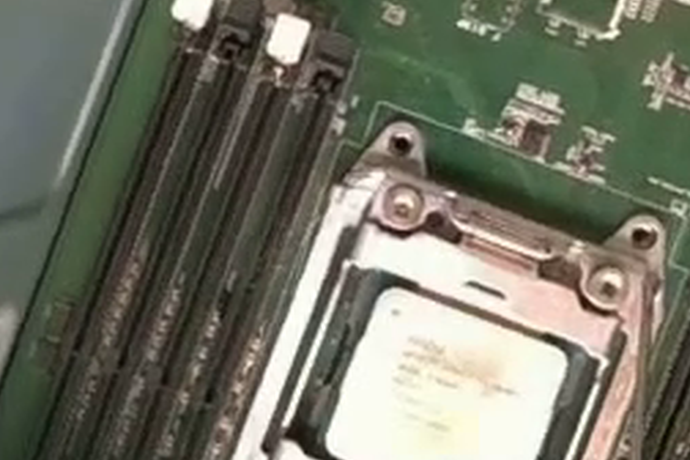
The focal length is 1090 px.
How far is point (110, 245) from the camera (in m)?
0.232
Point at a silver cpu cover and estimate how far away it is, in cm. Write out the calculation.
Position in the image: (461, 343)
Edges: (281, 329), (615, 452)
Size in pixels = √((615 − 281)² + (452 − 329)²) = 356 px
Actual size ≈ 7.7 cm
Depth = focal length × actual size ÷ size in pixels = 1090 × 7.7 ÷ 356 = 23.6 cm
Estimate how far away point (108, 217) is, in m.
0.236
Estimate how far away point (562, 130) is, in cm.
23.5
